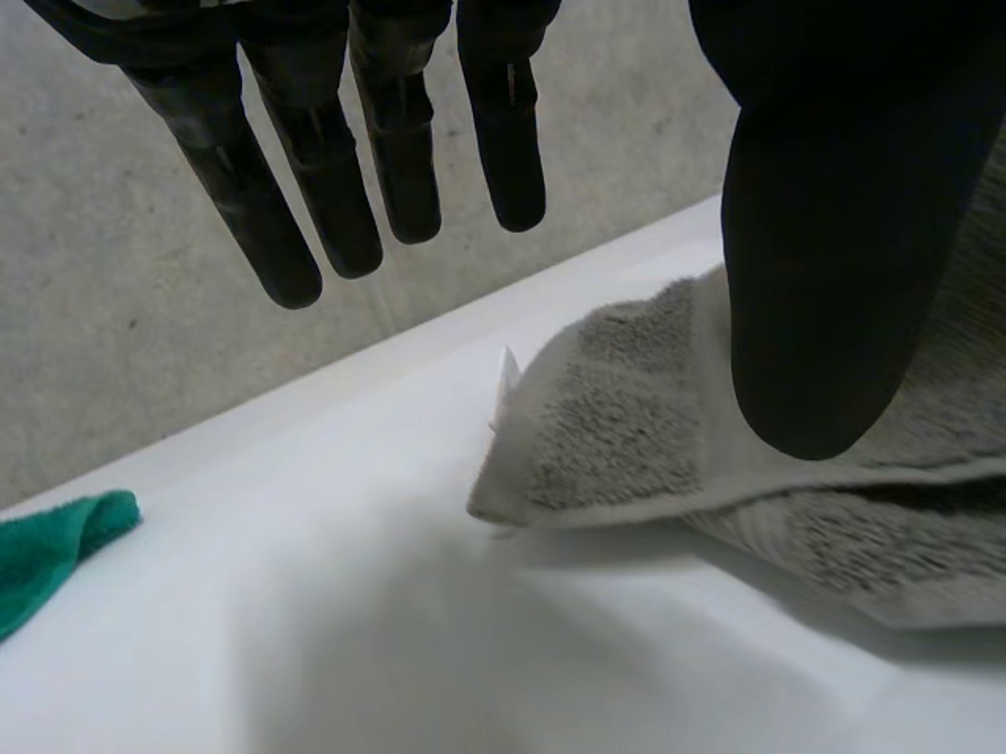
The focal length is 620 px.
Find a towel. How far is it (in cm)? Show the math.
Position in the image: (43, 545)
Opposite edges: (25, 519), (71, 572)
Apparent span = sqrt((71 - 25)^2 + (572 - 519)^2) = 70 px
Physical span ≈ 3.3 cm
Depth = focal length * physical span / apparent span = 620 * 3.3 / 70 = 29.2 cm
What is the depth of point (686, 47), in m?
0.763
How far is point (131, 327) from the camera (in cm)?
51.3
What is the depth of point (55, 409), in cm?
49.5
